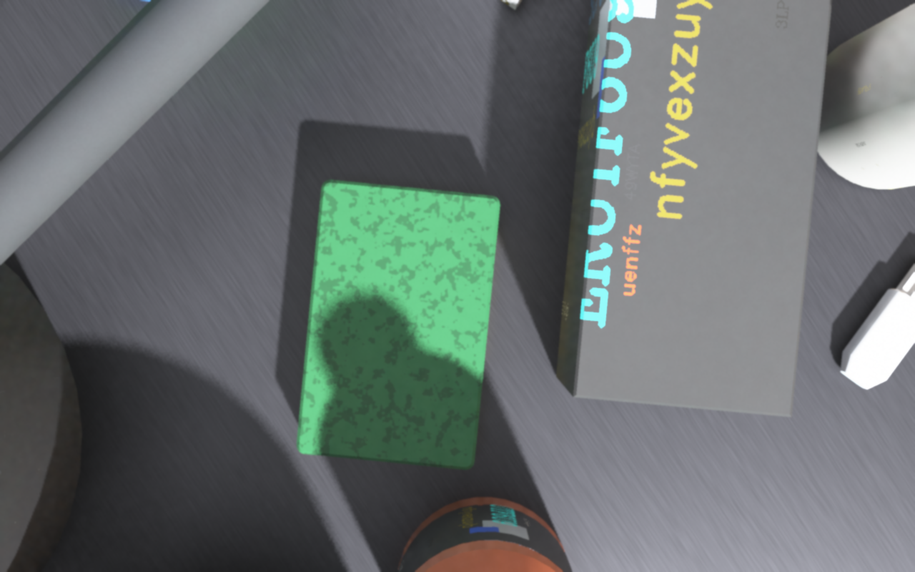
I'm trying to tell which is farther from the camera, the spot at column 790, row 406 or the spot at column 165, row 111. Use a full sentence. Answer: Between the spot at column 790, row 406 and the spot at column 165, row 111, the one lying at greater depth is the spot at column 165, row 111.
Of the spot at column 861, row 305 and the spot at column 771, row 18, which sits deeper in the scene? Use a full sentence. Answer: Of the pair the spot at column 861, row 305 and the spot at column 771, row 18, the one farther out is the spot at column 861, row 305.
Tell me the distance from the viewpoint to the sponge at column 397, row 324. Measure in inches. Use a full sentence. Answer: In camera coordinates, the sponge at column 397, row 324 has a depth of 18.1 inches.
Estimate depth: the spot at column 542, row 387. Measure in inches. Use a full sentence. Answer: From the lens, the spot at column 542, row 387 is about 19.1 inches away.
How much is the distance from the spot at column 165, row 111 to the sponge at column 397, row 324 in inches? Use a full sentence. Answer: distance from the spot at column 165, row 111 to the sponge at column 397, row 324 is roughly 4.3 inches
